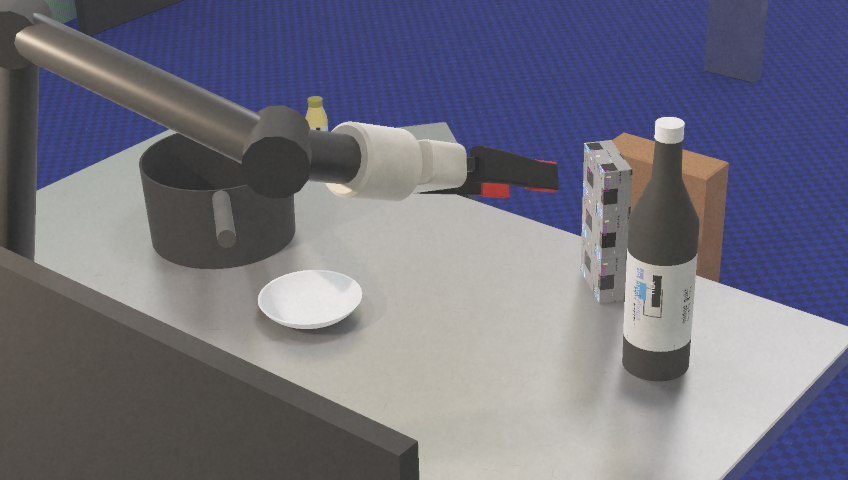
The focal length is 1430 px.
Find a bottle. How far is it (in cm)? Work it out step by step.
Location: (661, 266)
Edges: (627, 246), (697, 251)
Span in the image = sqrt((697 - 627)**2 + (251 - 246)**2) = 70 px
Actual span ~ 7.5 cm
Depth = focal length * actual span / span in the image = 1430 * 7.5 / 70 = 153.2 cm
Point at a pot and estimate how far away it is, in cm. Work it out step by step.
Location: (195, 210)
Edges: (142, 182), (281, 248)
Span in the image = sqrt((281 - 142)**2 + (248 - 182)**2) = 154 px
Actual span ~ 19.9 cm
Depth = focal length * actual span / span in the image = 1430 * 19.9 / 154 = 184.8 cm
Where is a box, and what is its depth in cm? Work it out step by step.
Location: (605, 220)
Edges: (604, 303), (608, 140)
Span in the image = sqrt((608 - 604)**2 + (303 - 140)**2) = 163 px
Actual span ~ 19.9 cm
Depth = focal length * actual span / span in the image = 1430 * 19.9 / 163 = 174.6 cm
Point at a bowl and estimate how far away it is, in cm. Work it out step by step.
Location: (310, 298)
Edges: (258, 299), (360, 299)
Span in the image = 360 - 258 = 102 px
Actual span ~ 12.4 cm
Depth = focal length * actual span / span in the image = 1430 * 12.4 / 102 = 173.8 cm
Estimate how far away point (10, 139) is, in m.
1.247
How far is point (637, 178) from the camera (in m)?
3.058
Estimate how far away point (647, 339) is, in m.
1.588
